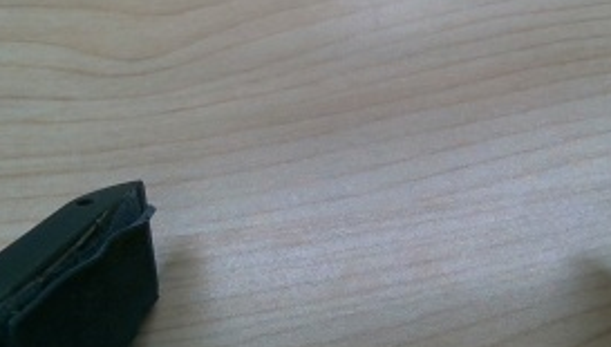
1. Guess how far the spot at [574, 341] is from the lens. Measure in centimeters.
around 9.1cm
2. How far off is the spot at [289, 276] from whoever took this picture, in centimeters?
around 10.2cm
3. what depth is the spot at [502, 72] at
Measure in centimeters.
around 11.9cm
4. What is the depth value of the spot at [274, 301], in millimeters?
around 100mm
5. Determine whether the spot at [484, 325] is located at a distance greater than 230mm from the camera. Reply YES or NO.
NO
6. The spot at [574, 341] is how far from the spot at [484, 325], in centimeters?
around 1.8cm
